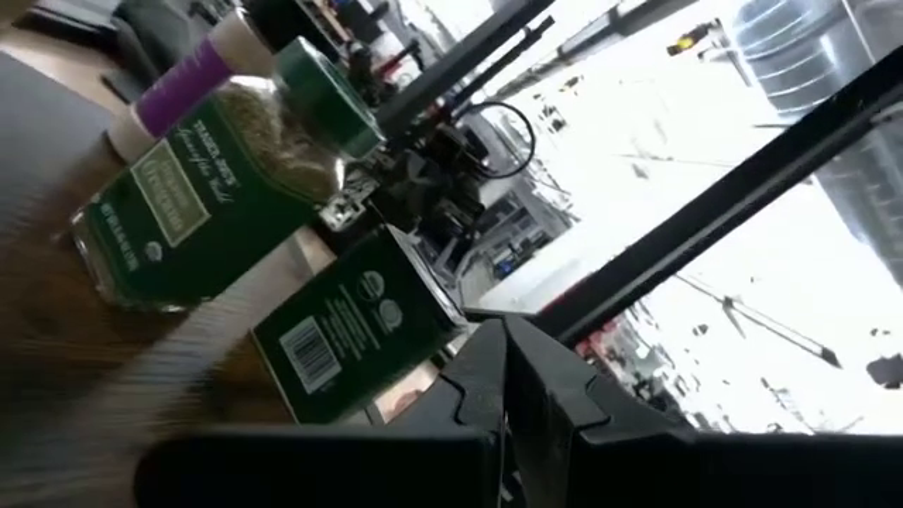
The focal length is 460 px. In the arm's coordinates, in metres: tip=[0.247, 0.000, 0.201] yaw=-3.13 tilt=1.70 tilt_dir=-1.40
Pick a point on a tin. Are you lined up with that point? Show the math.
Tin: pixel (359, 328)
Spot straight below the gripper: below the picture
Error right in the picture ≈ -0.014 m
Error up in the picture ≈ 0.082 m
Picture right, in the arm's axes = (cos(yaw), sin(yaw)) = (cos(-3.13), sin(-3.13)) = (-1.000, -0.012)
Picture up, in the arm's axes = (-sin(yaw), cos(yaw)) = (0.012, -1.000)
Move = error right × picture right + error up × picture up = -0.014 × (-1.000, -0.012) + 0.082 × (0.012, -1.000) = (0.015, -0.082) m
New position = tip + move = (0.247, 0.000) + (0.015, -0.082) = (0.262, -0.082) m
Distance to move = √(0.015² + (-0.082)²) = 0.083 m
Lined up (within 0.02 m)? 0.083 ≥ 0.02, so no
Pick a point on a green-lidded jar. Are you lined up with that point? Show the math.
Green-lidded jar: pixel (212, 184)
Spot straight below the gripper: below the picture
Error right in the picture ≈ -0.085 m
Error up in the picture ≈ 0.043 m
Picture right, in the arm's axes = (cos(yaw), sin(yaw)) = (cos(-3.13), sin(-3.13)) = (-1.000, -0.012)
Picture up, in the arm's axes = (-sin(yaw), cos(yaw)) = (0.012, -1.000)
Move = error right × picture right + error up × picture up = -0.085 × (-1.000, -0.012) + 0.043 × (0.012, -1.000) = (0.086, -0.042) m
New position = tip + move = (0.247, 0.000) + (0.086, -0.042) = (0.333, -0.042) m
Distance to move = √(0.086² + (-0.042)²) = 0.096 m
Lined up (within 0.02 m)? 0.096 ≥ 0.02, so no
